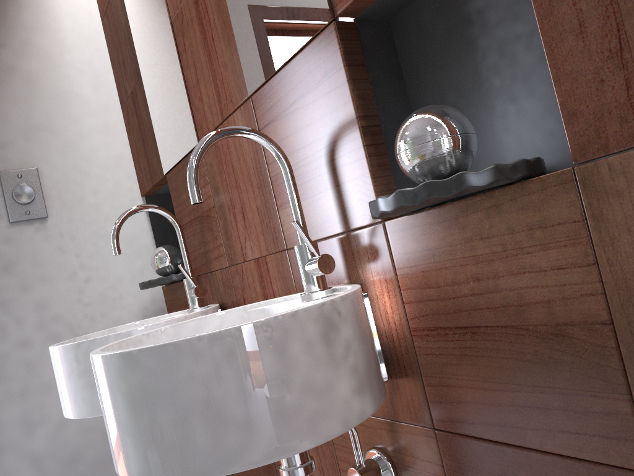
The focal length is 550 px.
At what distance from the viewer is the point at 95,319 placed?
178 cm

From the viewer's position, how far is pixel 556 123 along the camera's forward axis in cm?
69

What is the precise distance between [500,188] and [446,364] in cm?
27

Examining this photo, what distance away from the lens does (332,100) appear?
879mm

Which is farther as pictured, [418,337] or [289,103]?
[289,103]

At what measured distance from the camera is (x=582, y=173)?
1.81 feet

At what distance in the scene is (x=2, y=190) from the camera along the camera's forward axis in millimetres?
1689

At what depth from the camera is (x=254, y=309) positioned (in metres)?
1.04

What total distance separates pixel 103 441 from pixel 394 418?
1.21m

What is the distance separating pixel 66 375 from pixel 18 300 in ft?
1.92

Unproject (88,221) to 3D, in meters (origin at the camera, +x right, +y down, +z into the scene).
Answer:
(-0.75, -0.05, 1.81)

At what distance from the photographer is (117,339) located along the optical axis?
46.6 inches

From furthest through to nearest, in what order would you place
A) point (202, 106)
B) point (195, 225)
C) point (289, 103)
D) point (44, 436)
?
point (44, 436) > point (195, 225) > point (202, 106) > point (289, 103)

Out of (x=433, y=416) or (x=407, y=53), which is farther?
(x=407, y=53)

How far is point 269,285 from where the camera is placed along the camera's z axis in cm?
119

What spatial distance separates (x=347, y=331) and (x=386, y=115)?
1.16 feet

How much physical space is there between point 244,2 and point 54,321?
1.19m

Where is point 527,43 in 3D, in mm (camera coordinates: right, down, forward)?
(270, -249, 704)

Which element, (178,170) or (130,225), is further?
(130,225)

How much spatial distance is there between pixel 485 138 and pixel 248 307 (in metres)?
0.53

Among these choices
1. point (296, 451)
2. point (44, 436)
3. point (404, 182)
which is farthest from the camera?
point (44, 436)

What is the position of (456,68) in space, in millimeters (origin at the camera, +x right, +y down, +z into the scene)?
(205, -249, 807)

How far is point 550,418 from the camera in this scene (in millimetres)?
638
